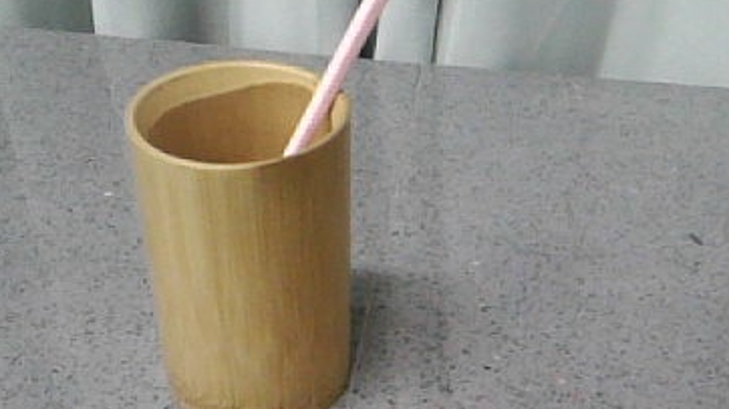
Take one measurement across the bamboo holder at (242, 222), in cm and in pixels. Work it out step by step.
Physical size: about 7.5 cm
Edges: (148, 246), (349, 246)
Size in pixels = 349 - 148 = 201 px
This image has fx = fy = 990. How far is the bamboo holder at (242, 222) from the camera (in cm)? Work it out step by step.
Distance = focal length * physical size / size in pixels = 990 * 7.5 / 201 = 36.9 cm
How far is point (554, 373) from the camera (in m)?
0.449
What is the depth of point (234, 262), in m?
0.350
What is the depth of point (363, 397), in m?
0.430
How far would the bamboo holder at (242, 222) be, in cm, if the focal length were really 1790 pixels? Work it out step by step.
Distance = focal length * physical size / size in pixels = 1790 * 7.5 / 201 = 66.8 cm
